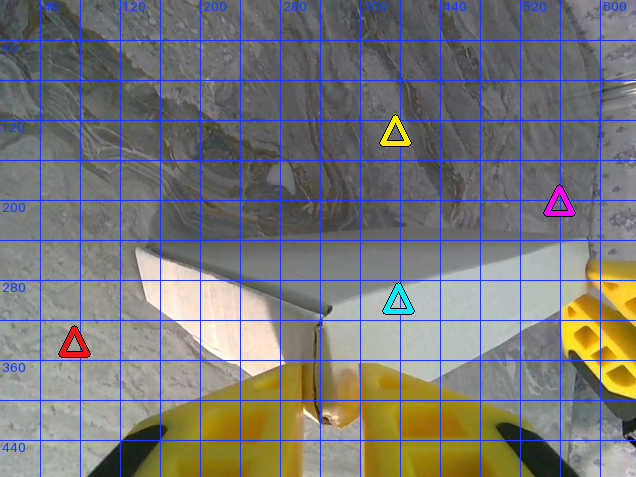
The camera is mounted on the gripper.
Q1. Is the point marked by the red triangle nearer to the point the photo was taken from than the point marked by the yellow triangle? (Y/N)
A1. Y

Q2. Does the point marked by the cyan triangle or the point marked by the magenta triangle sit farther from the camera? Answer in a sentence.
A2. Comparing how far the point marked by the cyan triangle and the point marked by the magenta triangle are from the camera, the farther is the point marked by the magenta triangle.

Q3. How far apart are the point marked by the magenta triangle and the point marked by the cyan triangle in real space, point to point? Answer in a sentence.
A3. Measured point to point, the point marked by the magenta triangle and the point marked by the cyan triangle are 536 mm apart.

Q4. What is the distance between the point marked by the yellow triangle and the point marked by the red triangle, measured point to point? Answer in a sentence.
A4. The Euclidean distance from the point marked by the yellow triangle to the point marked by the red triangle measures 252 mm.

